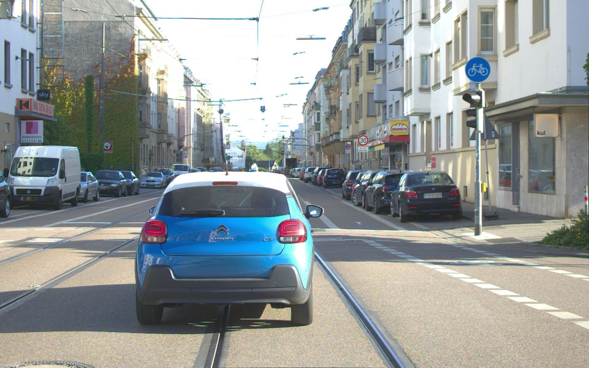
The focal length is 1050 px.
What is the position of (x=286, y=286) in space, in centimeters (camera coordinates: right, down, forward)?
(-5, 93, 925)

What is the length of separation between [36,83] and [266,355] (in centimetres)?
4609

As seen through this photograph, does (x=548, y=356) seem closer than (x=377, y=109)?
Yes

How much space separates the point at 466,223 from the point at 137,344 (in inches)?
846

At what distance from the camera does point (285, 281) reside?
9.28 meters

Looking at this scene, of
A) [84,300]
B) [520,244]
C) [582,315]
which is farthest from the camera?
[520,244]

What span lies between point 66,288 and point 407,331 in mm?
5511

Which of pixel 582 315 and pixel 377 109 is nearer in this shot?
pixel 582 315

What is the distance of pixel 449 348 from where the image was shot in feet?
30.0

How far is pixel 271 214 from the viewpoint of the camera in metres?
9.49

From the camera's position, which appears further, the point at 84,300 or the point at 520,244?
the point at 520,244

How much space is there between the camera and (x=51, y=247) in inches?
829

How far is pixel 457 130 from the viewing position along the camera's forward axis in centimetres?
4693

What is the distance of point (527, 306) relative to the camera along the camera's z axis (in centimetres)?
1195

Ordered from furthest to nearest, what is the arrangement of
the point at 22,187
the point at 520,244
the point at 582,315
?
the point at 22,187, the point at 520,244, the point at 582,315

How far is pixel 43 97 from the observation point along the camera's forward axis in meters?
53.8

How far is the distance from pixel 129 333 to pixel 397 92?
62.4 metres

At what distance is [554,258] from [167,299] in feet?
37.7

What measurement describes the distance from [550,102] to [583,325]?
16.8 meters

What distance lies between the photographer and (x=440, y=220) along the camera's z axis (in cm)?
3176

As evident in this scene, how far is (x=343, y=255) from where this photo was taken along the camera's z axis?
61.3 ft

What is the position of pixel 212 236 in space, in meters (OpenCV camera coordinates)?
(-0.72, 0.50, 9.35)

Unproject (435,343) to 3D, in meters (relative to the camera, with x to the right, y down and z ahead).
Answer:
(1.27, 1.45, 9.38)
